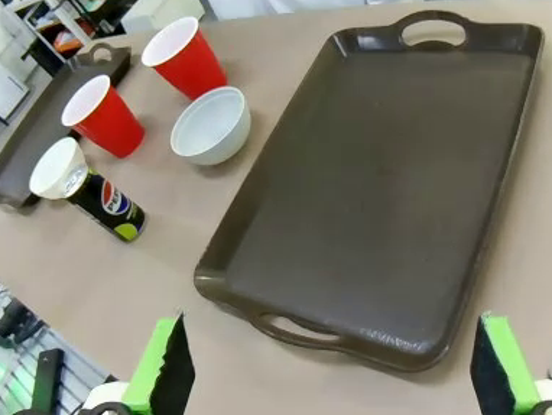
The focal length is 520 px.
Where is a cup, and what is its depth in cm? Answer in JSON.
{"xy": [181, 57], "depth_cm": 68.5}
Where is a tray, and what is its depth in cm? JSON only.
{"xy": [348, 242], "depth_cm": 50.4}
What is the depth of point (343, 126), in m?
0.60
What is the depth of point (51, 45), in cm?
317.7
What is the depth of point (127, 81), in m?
0.94
